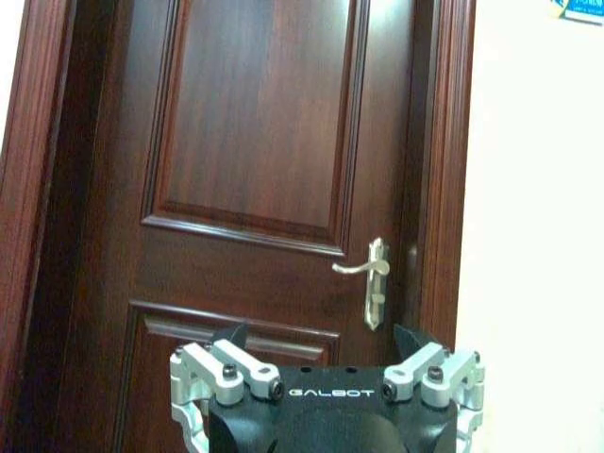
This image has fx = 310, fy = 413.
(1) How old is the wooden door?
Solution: The photo can't show how old the door is.
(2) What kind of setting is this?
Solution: Indoors, in front of a doorway
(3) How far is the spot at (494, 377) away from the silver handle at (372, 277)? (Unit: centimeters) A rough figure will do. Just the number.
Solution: 26
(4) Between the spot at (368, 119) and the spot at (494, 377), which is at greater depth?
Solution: spot at (368, 119)
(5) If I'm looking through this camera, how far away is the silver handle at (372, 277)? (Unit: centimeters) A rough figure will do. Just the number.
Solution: 65
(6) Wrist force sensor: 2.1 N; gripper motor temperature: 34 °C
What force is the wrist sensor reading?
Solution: 2.1 N
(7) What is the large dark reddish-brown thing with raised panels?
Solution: A door
